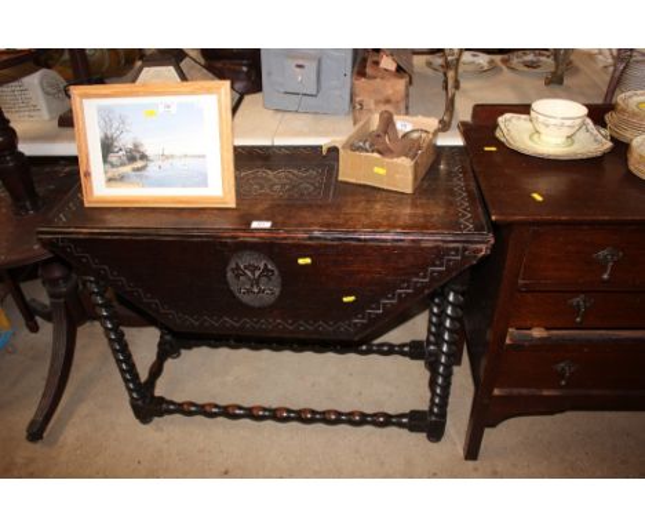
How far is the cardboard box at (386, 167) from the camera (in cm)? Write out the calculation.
Opposite edges: (323, 152), (435, 152)
Physical size ≈ 35.9 cm
Size in the image = 435 - 323 = 112 px
Focal length ≈ 530 px
Distance = focal length * physical size / size in the image = 530 * 35.9 / 112 = 169.9 cm
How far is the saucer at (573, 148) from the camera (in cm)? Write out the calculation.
Opposite edges: (494, 135), (612, 142)
Physical size ≈ 38.4 cm
Size in the image = sqrt((612 - 494)^2 + (142 - 135)^2) = 118 px
Distance = focal length * physical size / size in the image = 530 * 38.4 / 118 = 172.5 cm
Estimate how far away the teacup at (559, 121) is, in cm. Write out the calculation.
Opposite edges: (529, 114), (587, 114)
Physical size ≈ 18.0 cm
Size in the image = 587 - 529 = 58 px
Distance = focal length * physical size / size in the image = 530 * 18.0 / 58 = 164.5 cm
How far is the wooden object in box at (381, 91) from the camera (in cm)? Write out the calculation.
Opposite edges: (366, 50), (366, 118)
Physical size ≈ 25.9 cm
Size in the image = 118 - 50 = 68 px
Distance = focal length * physical size / size in the image = 530 * 25.9 / 68 = 201.9 cm
